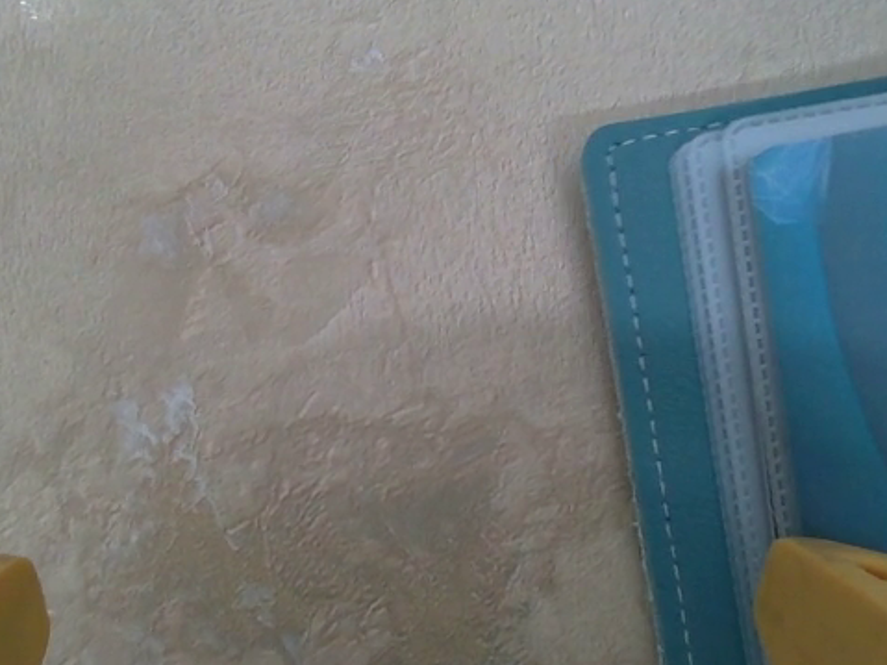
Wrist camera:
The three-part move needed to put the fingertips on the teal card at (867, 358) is 64mm to the right, 24mm up and 16mm forward.
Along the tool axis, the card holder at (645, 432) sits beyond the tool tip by 17mm.
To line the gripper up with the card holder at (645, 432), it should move 36mm to the right and 11mm up.
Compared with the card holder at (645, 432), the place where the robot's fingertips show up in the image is lower.
